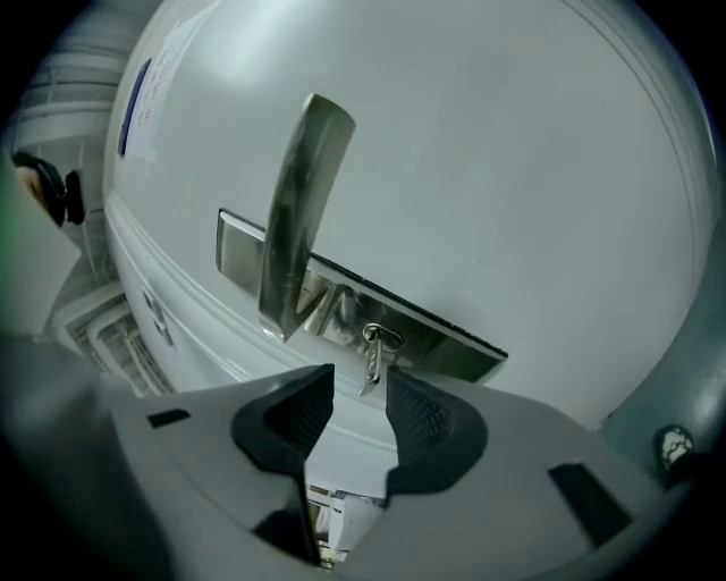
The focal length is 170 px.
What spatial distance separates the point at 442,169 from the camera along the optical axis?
95mm

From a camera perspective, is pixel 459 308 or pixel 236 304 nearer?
pixel 459 308

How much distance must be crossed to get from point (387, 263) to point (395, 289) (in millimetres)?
23

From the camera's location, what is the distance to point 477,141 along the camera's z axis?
8.1cm

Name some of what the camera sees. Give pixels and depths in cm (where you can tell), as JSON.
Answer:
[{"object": "small silver key", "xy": [373, 360]}, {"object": "brushed-metal plate", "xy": [342, 301], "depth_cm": 13.5}, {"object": "lever handle", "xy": [297, 217], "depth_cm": 6.4}]

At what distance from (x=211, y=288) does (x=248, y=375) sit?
0.449 ft

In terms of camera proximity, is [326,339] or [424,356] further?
[326,339]

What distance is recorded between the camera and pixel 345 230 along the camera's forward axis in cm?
12.5

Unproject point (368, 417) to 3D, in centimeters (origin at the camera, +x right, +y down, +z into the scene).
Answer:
(0.6, 18.4, 20.3)

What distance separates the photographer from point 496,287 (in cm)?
11.5

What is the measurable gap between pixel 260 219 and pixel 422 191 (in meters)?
0.138

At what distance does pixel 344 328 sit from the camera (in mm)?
147

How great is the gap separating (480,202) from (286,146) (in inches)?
6.02

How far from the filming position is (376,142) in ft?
0.322

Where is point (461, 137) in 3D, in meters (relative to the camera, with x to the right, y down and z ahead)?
(0.065, -0.098, 0.083)

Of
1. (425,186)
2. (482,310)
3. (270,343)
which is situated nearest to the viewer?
(425,186)

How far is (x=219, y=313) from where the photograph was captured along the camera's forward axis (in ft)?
0.652

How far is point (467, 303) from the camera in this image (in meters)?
0.125
